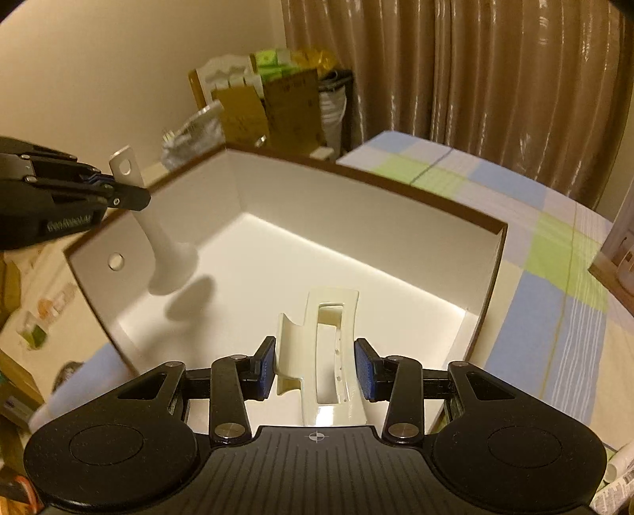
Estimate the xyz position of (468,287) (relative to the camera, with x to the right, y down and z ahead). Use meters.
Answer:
(0.153, 0.013, 0.265)

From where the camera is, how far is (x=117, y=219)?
258mm

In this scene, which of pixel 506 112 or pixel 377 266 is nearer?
pixel 377 266

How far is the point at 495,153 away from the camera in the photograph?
1162 mm

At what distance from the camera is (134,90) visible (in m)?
1.01

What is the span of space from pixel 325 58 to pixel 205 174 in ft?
4.47

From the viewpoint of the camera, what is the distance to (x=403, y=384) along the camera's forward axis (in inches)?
3.03

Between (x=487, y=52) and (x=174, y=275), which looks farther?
(x=487, y=52)

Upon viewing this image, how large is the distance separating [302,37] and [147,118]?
3.138 ft

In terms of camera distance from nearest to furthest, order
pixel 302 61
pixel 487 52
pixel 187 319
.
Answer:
pixel 187 319
pixel 487 52
pixel 302 61

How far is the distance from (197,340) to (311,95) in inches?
47.70

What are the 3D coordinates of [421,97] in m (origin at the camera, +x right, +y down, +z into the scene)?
(0.501, -0.816, 1.140)

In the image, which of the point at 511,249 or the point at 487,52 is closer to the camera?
the point at 511,249

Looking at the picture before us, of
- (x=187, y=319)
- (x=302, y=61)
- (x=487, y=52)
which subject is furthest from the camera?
(x=302, y=61)

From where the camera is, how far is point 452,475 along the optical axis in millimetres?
41

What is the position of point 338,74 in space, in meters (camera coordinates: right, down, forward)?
(0.132, -0.999, 1.255)

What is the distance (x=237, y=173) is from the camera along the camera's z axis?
1.164ft

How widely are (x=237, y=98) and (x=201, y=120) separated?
147 millimetres

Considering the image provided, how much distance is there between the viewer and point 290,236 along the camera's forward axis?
37.2 centimetres

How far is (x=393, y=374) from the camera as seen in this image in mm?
94

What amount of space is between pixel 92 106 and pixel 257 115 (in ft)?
2.67

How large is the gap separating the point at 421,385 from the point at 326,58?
163.8 centimetres

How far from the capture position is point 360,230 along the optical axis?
0.996 ft
